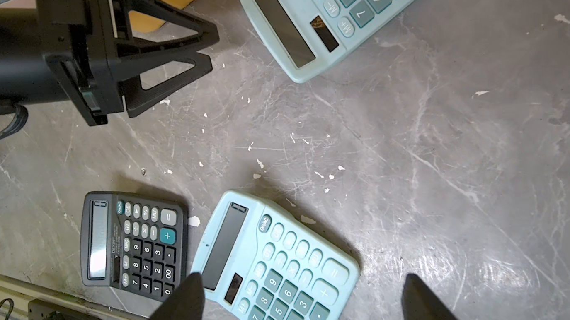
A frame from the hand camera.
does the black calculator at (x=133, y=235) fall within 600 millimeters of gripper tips Yes.
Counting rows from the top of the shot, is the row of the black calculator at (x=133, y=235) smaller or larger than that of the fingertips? Smaller.
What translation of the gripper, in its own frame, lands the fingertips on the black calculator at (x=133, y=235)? 211 millimeters left, 191 millimeters down, 204 millimeters forward.
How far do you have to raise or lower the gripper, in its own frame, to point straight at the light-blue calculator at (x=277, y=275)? 156 millimeters down.
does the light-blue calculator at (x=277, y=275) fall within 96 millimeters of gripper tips No.
